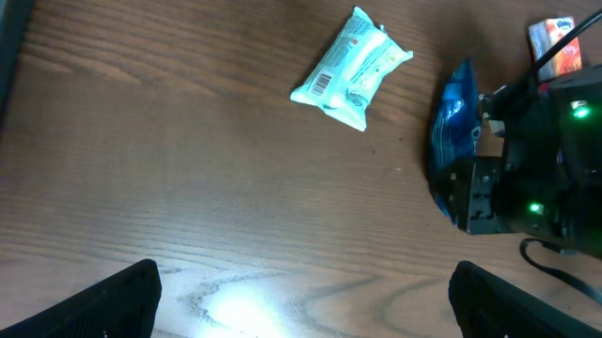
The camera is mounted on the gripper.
- fingertip approach offset of the barcode: 25 cm
- the barcode left-right relation to gripper: Right
- claw tip to the blue packet located at (454, 135) distance: 30 cm
- Vertical direction from the tool axis to the barcode in wrist view: Up
